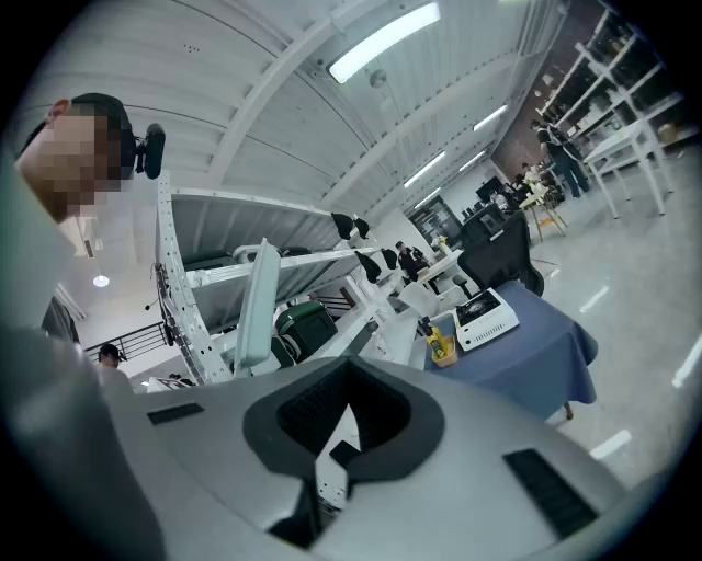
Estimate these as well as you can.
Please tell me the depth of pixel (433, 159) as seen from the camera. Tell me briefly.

Along the camera's viewing axis, pixel (433, 159) is 2.94 m out.

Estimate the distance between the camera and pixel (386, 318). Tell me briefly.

Pixel (386, 318) has a depth from the camera of 2.26 m.

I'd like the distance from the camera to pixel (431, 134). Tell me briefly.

The photo places pixel (431, 134) at a depth of 2.62 m.

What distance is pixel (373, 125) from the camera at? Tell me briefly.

The depth of pixel (373, 125) is 1.88 m.

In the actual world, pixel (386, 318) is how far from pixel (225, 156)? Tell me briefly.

From pixel (386, 318) to pixel (225, 156) it is 2.61 m.

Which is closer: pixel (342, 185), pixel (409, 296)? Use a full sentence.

Comparing pixel (342, 185) with pixel (409, 296), the nearer to the camera is pixel (409, 296).

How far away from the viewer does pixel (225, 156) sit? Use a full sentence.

From the viewpoint of this photo, pixel (225, 156) is 1.07 m away.

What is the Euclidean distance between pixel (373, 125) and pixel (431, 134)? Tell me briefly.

Going straight from pixel (373, 125) to pixel (431, 134) covers 1.75 m.

